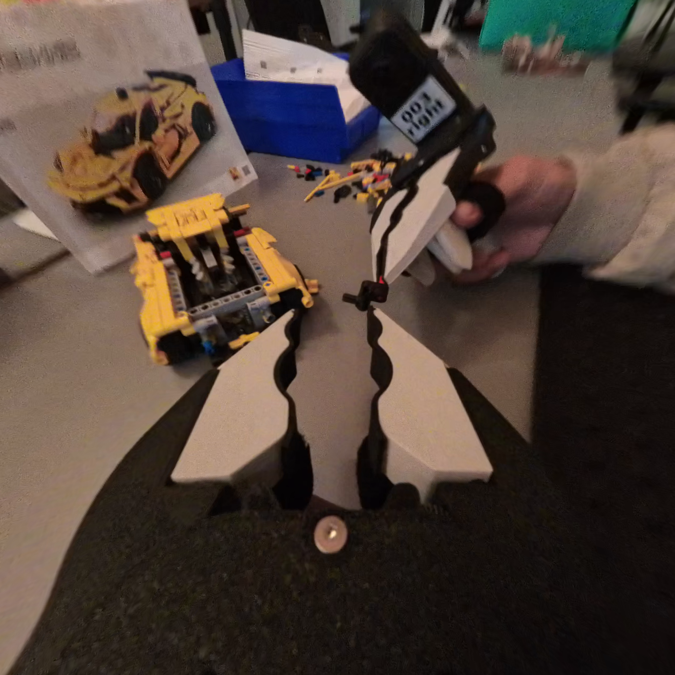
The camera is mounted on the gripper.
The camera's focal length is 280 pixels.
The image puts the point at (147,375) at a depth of 22.9cm.
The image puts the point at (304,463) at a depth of 18.3cm.
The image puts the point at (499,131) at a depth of 52.6cm.
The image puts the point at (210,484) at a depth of 6.2cm.
